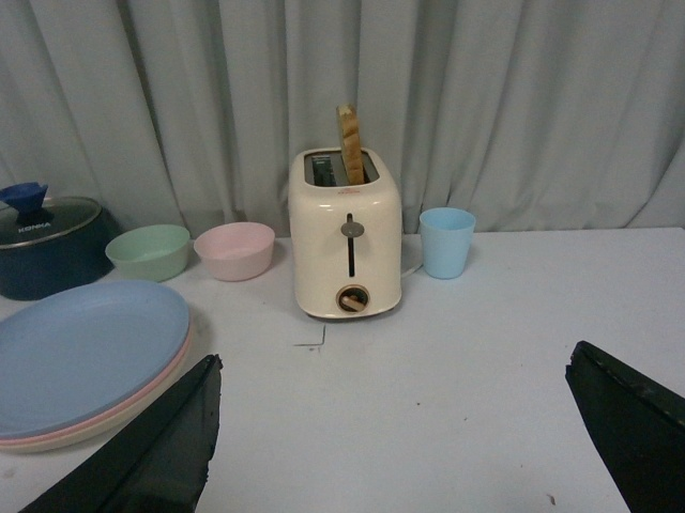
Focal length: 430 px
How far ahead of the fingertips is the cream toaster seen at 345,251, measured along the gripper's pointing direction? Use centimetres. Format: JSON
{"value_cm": 33.6}
